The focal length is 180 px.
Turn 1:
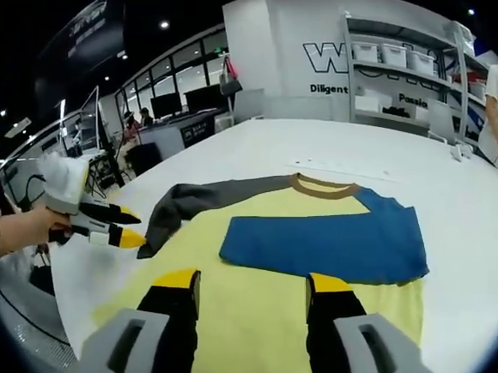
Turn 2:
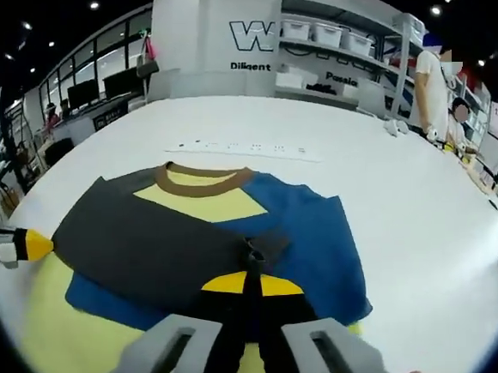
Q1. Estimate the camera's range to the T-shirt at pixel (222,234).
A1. 164 millimetres or so.

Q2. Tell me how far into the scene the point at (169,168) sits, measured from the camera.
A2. That's 260 millimetres.

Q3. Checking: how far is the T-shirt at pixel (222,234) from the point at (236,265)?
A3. Looks like 40 millimetres.

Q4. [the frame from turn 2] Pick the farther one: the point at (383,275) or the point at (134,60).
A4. the point at (134,60)

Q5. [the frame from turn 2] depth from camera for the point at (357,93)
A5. Looks like 1573 millimetres.

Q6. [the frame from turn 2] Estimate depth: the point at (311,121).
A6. Around 498 millimetres.

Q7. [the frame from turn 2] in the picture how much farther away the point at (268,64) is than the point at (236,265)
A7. That's about 1863 millimetres.

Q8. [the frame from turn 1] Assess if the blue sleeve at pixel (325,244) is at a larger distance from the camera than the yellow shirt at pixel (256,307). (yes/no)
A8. yes

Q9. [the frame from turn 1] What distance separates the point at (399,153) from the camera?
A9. The camera is 429 millimetres from the point at (399,153).

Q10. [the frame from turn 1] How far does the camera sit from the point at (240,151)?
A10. It's about 580 millimetres away.

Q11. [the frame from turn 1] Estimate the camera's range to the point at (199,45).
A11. 2888 millimetres, roughly.

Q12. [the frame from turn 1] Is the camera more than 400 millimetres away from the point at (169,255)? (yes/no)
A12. no

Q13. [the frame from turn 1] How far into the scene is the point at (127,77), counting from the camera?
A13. Its depth is about 3897 millimetres.

